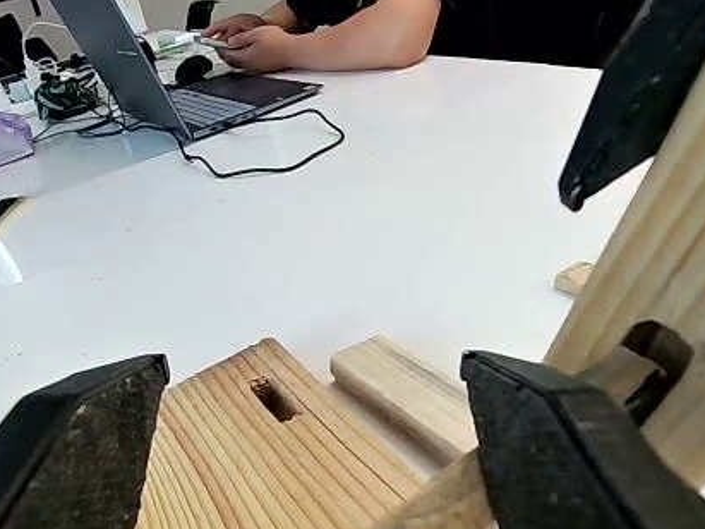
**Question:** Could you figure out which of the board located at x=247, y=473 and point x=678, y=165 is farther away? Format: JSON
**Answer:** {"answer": "board located at x=247, y=473"}

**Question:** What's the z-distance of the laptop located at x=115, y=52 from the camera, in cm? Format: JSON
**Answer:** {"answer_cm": 78.0}

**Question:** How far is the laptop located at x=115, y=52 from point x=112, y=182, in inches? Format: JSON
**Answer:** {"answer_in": 8.9}

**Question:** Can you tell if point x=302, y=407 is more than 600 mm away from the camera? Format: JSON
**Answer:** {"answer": false}

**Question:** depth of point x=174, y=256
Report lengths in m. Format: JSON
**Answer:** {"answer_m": 0.473}

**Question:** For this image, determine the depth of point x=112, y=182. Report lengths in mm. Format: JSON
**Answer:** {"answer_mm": 679}

